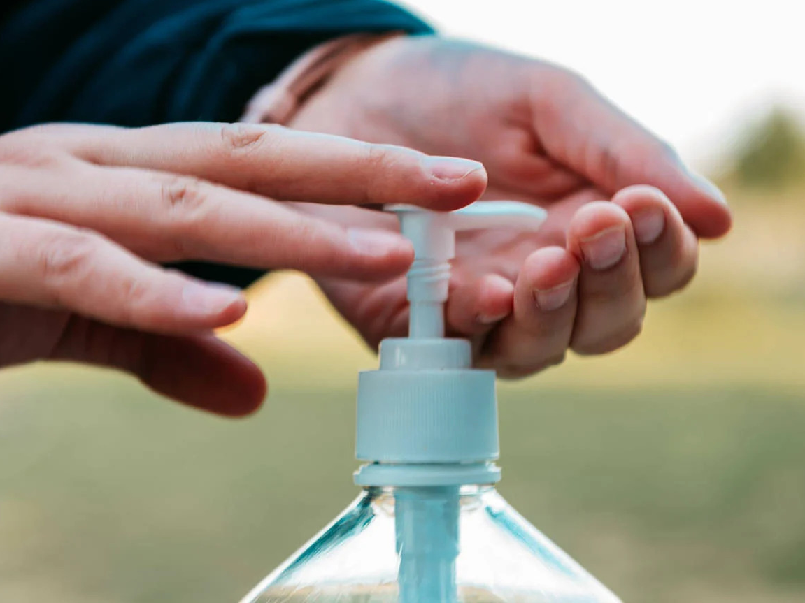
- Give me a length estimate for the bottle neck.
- The length of the bottle neck is about 0.029 meters.
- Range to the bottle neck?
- From the viewpoint of this photo, the bottle neck is 0.363 meters away.
